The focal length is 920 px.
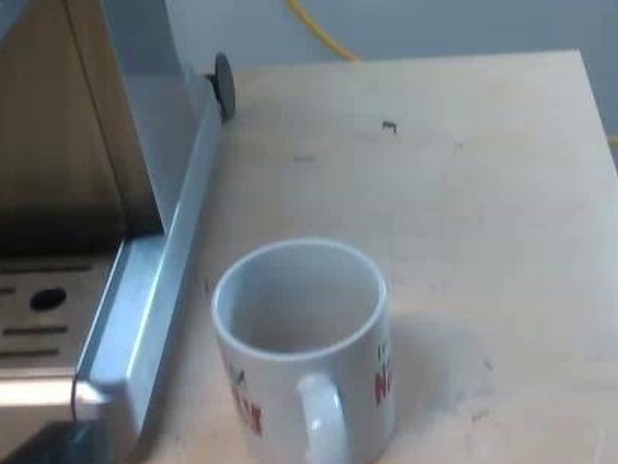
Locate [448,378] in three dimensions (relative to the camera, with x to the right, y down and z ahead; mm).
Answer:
(77, 81, 501)

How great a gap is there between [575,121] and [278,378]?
1.265 ft

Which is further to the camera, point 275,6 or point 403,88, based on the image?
point 275,6

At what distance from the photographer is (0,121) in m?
0.502

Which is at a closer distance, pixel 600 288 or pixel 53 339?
pixel 53 339

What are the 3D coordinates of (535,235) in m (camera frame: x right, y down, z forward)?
(0.147, 0.002, 0.590)

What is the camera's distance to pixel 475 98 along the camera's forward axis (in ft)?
2.395

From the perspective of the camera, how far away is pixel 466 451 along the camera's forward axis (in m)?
0.462

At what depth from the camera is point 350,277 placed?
1.494 ft

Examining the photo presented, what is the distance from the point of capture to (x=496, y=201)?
62.3cm

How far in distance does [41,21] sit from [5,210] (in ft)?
0.405

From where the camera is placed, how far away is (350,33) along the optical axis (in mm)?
1209

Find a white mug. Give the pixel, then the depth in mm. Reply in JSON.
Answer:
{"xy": [306, 368], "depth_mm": 400}

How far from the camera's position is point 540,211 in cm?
60.9

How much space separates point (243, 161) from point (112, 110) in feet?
0.650

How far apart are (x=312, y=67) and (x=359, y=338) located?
43.3cm

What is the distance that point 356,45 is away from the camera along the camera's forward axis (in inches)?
47.93

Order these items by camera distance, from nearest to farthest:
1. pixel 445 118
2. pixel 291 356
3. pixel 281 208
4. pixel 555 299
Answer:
1. pixel 291 356
2. pixel 555 299
3. pixel 281 208
4. pixel 445 118
